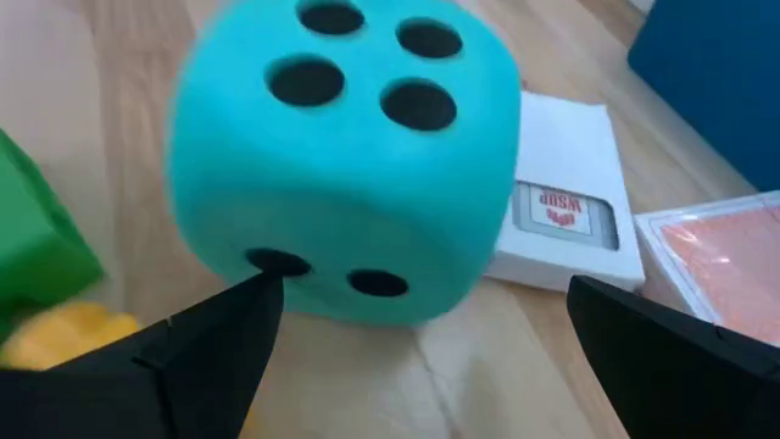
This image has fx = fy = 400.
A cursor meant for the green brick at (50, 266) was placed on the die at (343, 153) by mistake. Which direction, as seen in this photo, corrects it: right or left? Left
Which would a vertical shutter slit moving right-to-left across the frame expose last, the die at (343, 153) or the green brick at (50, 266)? The green brick
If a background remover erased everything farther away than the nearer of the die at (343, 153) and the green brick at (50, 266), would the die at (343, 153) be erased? No
